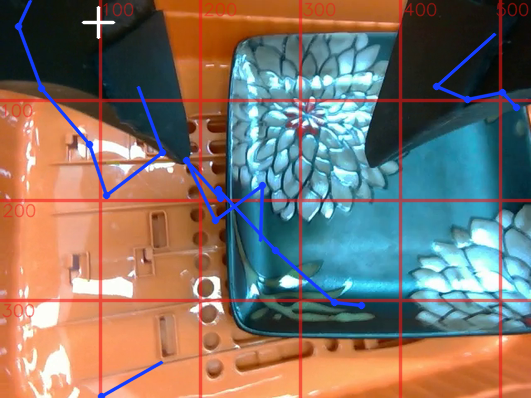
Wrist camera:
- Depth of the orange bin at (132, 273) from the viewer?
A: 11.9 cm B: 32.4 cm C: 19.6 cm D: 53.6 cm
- C
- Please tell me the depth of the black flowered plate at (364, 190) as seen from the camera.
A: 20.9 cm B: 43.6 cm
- A
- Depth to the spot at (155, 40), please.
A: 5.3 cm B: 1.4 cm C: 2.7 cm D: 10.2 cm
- D
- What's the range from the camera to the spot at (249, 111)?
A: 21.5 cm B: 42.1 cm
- A
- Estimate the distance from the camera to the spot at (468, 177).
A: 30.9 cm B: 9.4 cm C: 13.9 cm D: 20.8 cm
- D
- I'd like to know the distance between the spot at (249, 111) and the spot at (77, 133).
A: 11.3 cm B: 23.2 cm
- A
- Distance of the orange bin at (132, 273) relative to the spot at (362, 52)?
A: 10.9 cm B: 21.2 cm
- B
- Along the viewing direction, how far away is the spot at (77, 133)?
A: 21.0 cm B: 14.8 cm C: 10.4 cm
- A
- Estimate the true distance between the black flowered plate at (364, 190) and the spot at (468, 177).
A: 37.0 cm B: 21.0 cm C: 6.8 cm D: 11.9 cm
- C
